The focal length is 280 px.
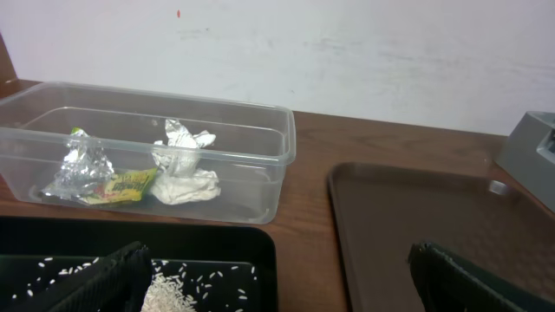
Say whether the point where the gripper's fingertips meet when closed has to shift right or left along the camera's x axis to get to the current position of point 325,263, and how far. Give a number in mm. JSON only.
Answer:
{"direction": "right", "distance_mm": 49}

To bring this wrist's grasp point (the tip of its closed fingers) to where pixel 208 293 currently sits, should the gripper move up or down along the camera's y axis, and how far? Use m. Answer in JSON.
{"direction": "down", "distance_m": 0.086}

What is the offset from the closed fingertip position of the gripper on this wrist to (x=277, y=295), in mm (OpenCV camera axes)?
(-1, 71, 117)

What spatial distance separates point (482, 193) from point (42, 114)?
2.041ft

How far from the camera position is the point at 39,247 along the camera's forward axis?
0.254 metres

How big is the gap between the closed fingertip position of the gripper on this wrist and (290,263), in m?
0.206

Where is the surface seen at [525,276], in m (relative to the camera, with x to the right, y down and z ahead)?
(0.268, 0.130, 0.305)

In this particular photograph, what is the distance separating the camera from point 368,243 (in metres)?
0.319

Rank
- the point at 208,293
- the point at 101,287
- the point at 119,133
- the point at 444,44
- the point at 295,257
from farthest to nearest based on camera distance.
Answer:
1. the point at 444,44
2. the point at 119,133
3. the point at 295,257
4. the point at 208,293
5. the point at 101,287

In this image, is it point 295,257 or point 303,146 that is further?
point 303,146

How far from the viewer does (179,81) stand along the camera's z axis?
592mm

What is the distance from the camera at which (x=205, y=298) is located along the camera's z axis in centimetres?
24.1

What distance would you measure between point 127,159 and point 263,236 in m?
0.150

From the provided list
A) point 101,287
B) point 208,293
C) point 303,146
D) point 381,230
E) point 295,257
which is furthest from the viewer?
point 303,146

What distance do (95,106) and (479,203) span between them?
556mm

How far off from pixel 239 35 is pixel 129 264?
534 millimetres

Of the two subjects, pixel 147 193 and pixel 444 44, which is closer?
pixel 147 193

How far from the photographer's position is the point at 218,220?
1.046 feet

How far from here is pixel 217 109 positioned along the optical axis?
14.57 inches

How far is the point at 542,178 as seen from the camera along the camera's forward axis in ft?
1.431

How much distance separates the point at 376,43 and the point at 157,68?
445 millimetres

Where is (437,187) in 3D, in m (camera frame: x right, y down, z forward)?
(0.243, 0.048, 0.431)

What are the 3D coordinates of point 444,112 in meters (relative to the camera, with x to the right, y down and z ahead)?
(0.361, -0.097, 0.614)

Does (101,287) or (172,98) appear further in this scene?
(172,98)

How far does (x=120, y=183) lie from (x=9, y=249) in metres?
0.103

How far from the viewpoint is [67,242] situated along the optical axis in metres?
0.255

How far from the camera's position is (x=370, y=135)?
558mm
